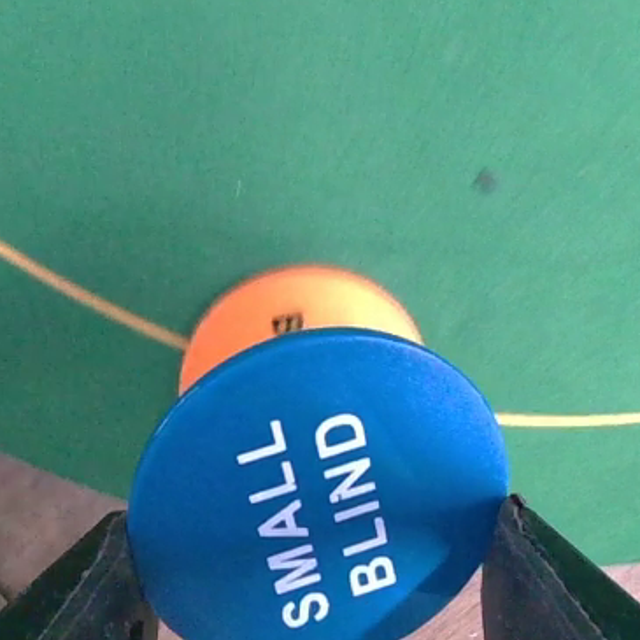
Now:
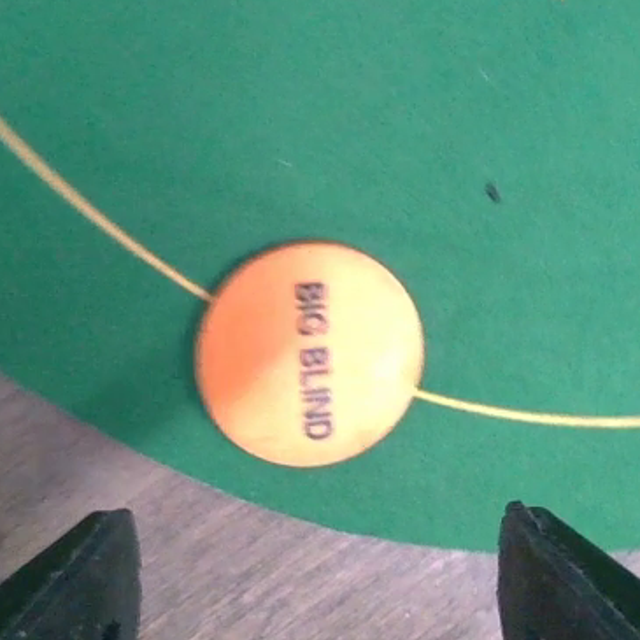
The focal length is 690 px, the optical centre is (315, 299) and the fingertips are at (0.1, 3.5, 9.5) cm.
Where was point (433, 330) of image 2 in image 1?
[437, 341]
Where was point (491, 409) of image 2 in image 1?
[522, 418]
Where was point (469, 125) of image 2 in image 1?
[446, 111]
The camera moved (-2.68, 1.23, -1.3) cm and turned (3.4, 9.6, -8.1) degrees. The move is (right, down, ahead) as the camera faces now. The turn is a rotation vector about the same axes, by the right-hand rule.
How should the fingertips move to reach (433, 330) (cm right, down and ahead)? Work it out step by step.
Match in image 1: (437, 341)
Lens distortion: small
Corrected for the turn = (437, 341) rotated by (-3.4, -9.6, 8.1) degrees = (311, 390)
Shift in x = 311 − 433 = -122 px
Pixels from centre = 311 − 315 = -4 px
Depth = (focal length × move right − pixels from centre × move ahead) ÷ shift = (690 × (-2.68) − (-4) × (-1.3)) ÷ (-122) = (-1849.2 − 5.2) ÷ (-122) = -1854.4 ÷ (-122) = 15.2 cm
Right of the camera = (x − centre x) × depth ÷ focal length = (433 − 315) × 15.2 ÷ 690 = 2.6 cm
Down from the camera = (y − centre y) × depth ÷ focal length = (330 − 299) × 15.2 ÷ 690 = 0.7 cm
Offset = (right, down, depth) − fingertips = (2.6, 0.7, 15.2) − (0.1, 3.5, 9.5) = (2.5, -2.8, 5.7) cm
If I closed now, would that point be between the fingertips? no
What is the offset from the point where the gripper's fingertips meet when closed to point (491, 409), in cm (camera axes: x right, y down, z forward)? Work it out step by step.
Match in image 1: (522, 418)
Lens distortion: small
Corrected for the turn = (522, 418) rotated by (-3.4, -9.6, 8.1) degrees = (382, 475)
Shift in x = 382 − 491 = -109 px
Pixels from centre = 382 − 315 = 67 px
Depth = (focal length × move right − pixels from centre × move ahead) ÷ shift = (690 × (-2.68) − 67 × (-1.3)) ÷ (-109) = (-1849.2 − (-87.1)) ÷ (-109) = -1762.1 ÷ (-109) = 16.2 cm
Right of the camera = (x − centre x) × depth ÷ focal length = (491 − 315) × 16.2 ÷ 690 = 4.1 cm
Down from the camera = (y − centre y) × depth ÷ focal length = (409 − 299) × 16.2 ÷ 690 = 2.6 cm
Offset = (right, down, depth) − fingertips = (4.1, 2.6, 16.2) − (0.1, 3.5, 9.5) = (4.0, -0.9, 6.7) cm
If I closed now, would that point be between the fingertips? no
